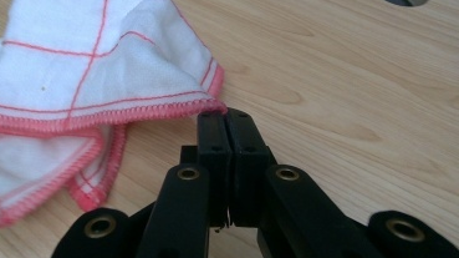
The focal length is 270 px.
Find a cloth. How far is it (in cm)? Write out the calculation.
Position in the image: (98, 62)
Edges: (8, 12), (120, 161)
Size in the image = sqrt((120 - 8)^2 + (161 - 12)^2) = 186 px
Actual size: about 9.9 cm
Depth = focal length * actual size / size in the image = 270 * 9.9 / 186 = 14.4 cm
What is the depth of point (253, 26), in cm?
21.4
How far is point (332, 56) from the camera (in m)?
0.199
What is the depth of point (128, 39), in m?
0.134
